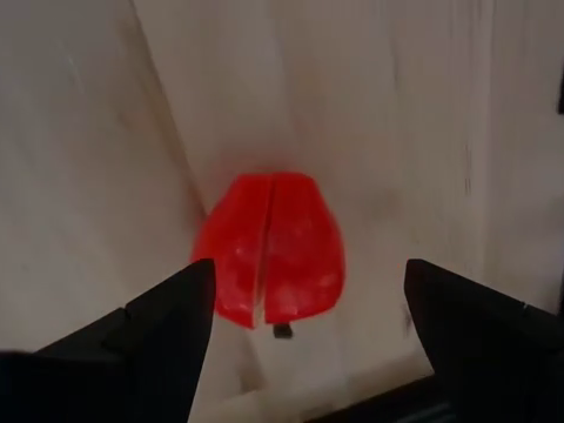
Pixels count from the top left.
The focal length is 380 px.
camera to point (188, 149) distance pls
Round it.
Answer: The camera sees point (188, 149) at a depth of 15 cm.
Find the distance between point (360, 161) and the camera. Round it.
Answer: From the lens, point (360, 161) is about 17 cm away.
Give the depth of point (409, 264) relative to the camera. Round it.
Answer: Point (409, 264) has a depth from the camera of 11 cm.
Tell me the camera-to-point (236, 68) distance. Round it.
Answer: From where the picture was taken, point (236, 68) is about 15 cm away.
